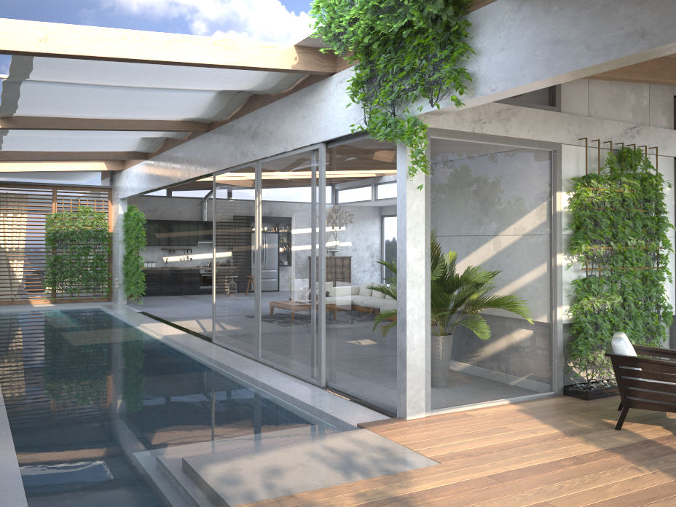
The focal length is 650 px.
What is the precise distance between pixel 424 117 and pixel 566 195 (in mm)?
2091

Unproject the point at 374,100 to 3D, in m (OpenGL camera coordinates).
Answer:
(0.34, 1.42, -6.02)

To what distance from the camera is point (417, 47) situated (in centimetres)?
541

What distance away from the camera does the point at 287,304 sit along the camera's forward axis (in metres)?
7.97

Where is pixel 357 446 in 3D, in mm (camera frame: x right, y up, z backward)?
(152, -1515, -5069)

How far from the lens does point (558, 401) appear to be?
21.4 feet

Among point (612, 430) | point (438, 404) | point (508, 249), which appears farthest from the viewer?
point (508, 249)

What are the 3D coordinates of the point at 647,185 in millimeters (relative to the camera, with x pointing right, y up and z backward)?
(3388, 746, -7117)

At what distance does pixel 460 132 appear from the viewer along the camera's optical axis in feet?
20.1

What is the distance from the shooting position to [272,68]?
655 cm

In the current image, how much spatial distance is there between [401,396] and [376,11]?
11.1ft

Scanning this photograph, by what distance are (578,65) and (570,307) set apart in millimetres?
3405

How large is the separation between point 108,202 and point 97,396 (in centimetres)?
1156

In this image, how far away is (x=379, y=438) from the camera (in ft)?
17.3

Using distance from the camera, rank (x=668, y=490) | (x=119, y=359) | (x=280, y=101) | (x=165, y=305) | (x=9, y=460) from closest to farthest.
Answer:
(x=668, y=490), (x=9, y=460), (x=280, y=101), (x=119, y=359), (x=165, y=305)

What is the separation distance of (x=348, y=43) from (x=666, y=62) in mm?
3530

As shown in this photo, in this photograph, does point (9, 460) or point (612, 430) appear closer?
point (9, 460)

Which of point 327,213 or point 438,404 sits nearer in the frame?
point 438,404

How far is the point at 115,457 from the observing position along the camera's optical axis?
5.00 meters

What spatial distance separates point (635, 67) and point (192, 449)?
565 cm

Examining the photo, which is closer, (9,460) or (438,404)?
(9,460)

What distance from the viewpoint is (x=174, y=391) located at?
7220 millimetres

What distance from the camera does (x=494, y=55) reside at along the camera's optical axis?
481cm
